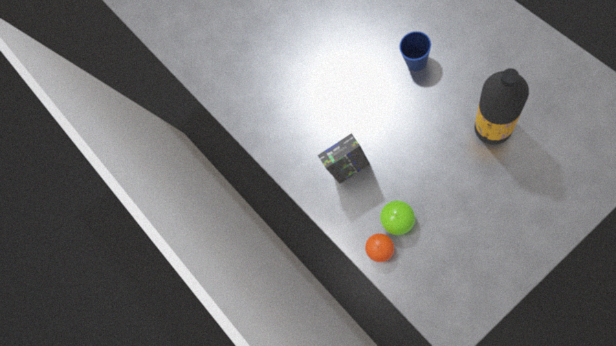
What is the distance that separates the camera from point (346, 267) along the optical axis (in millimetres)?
2198

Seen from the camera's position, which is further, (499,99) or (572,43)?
(572,43)

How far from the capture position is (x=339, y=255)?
2.216 m

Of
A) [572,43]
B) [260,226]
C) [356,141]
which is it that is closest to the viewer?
[356,141]

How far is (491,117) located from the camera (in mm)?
1062

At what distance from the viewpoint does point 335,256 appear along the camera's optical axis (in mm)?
2219

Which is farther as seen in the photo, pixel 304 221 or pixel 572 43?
pixel 304 221

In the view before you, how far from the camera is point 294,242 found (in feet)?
7.465

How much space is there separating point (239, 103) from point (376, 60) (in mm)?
387

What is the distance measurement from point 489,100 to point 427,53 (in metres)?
0.265

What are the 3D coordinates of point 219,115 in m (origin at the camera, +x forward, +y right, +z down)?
(1.430, -0.243, -0.158)

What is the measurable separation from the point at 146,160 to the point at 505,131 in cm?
97.4

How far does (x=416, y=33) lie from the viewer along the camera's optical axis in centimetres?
125.5

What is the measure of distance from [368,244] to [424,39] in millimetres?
514

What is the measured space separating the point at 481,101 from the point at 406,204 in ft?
0.946

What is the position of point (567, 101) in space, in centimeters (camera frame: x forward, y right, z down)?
(121.7, 60.8, -16.8)

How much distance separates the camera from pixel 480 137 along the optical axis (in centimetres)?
123.3

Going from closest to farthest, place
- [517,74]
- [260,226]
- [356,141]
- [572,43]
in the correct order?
[517,74], [356,141], [572,43], [260,226]

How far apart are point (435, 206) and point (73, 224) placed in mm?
1982

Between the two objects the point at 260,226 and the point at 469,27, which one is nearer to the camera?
the point at 469,27

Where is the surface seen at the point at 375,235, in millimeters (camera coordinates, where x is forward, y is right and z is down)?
(1209, 156, 145)

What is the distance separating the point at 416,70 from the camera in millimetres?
1314

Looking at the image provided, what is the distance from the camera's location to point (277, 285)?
1.555m
